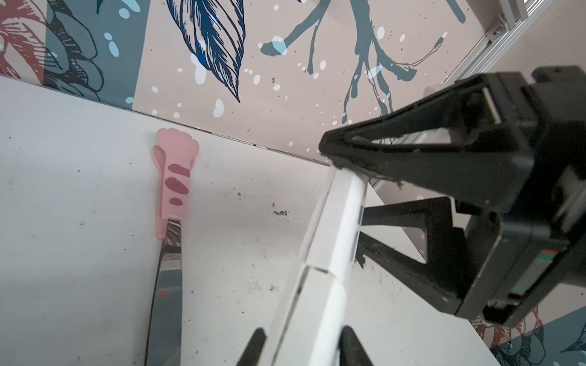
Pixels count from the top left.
How far is the spot at pixel x=101, y=139 from me, looking through this camera? (in cm) Answer in a sentence.
Answer: In camera coordinates, the spot at pixel x=101, y=139 has a depth of 27.6 cm.
am i right that the spot at pixel x=558, y=79 is further from camera than the spot at pixel x=99, y=188
Answer: no
Compared with the spot at pixel x=489, y=354, is the spot at pixel x=444, y=298 closer to the camera?
Answer: yes
Farther one, the spot at pixel x=94, y=139 or the spot at pixel x=103, y=91? Answer in a sentence.
Answer: Checking the spot at pixel x=94, y=139 against the spot at pixel x=103, y=91, the farther from the camera turns out to be the spot at pixel x=103, y=91.
